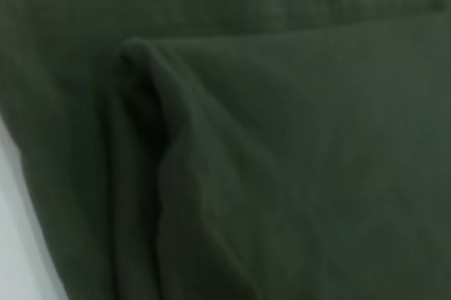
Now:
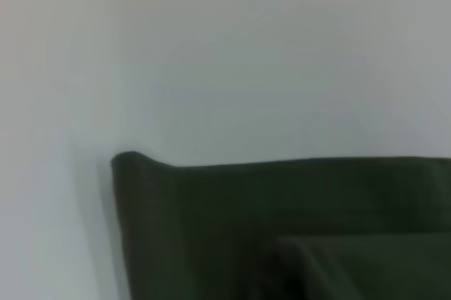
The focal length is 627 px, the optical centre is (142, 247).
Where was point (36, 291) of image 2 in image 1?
out of view
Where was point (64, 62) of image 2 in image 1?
out of view
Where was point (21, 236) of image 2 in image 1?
out of view
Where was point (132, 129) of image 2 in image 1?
out of view
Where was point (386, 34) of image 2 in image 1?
out of view
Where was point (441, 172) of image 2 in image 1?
out of view
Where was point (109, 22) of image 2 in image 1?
out of view
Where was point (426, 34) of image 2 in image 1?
out of view
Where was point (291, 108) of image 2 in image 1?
out of view
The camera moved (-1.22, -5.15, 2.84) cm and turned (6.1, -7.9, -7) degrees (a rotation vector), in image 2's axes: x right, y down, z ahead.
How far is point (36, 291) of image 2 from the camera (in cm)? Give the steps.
Match in image 1: out of view, so can't triangulate
Depth by eye ~ 19.6 cm
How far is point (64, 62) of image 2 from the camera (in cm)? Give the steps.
Match in image 1: out of view, so can't triangulate
Depth by eye ~ 22.8 cm
